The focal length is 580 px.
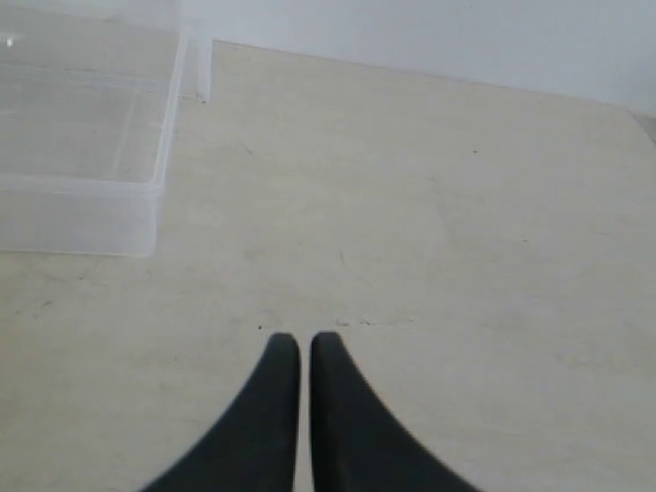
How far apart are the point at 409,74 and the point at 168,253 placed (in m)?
0.404

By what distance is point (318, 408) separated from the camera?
0.101 metres

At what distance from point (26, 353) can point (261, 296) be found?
13.1 centimetres

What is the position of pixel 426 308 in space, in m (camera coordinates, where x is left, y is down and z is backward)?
(-0.064, 0.040, -0.378)

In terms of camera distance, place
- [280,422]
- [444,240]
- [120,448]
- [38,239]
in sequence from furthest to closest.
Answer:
1. [444,240]
2. [38,239]
3. [120,448]
4. [280,422]

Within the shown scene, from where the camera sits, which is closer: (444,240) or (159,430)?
(159,430)

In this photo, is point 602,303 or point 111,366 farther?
point 602,303

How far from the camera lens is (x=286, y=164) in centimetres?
47.5

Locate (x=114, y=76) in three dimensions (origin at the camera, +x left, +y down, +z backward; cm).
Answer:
(20.1, -16.0, -53.6)

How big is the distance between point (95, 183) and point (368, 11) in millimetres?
395

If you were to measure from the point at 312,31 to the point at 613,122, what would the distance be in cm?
35.1

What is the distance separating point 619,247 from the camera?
1.536 ft

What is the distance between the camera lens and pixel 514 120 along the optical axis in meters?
0.615

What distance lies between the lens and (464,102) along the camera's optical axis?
24.69 inches

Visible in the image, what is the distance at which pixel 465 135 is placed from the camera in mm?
570

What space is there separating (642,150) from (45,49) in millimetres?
600

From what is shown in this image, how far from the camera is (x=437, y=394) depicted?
12.95 inches

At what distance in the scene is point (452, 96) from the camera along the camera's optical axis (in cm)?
63.5

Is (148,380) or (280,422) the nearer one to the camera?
(280,422)

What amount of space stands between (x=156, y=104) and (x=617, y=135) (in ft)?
1.575

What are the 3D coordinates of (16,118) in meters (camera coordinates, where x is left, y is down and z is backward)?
(0.248, -0.101, -0.454)

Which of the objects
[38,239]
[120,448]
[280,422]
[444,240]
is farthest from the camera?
[444,240]

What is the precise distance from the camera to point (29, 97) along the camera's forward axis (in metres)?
0.482
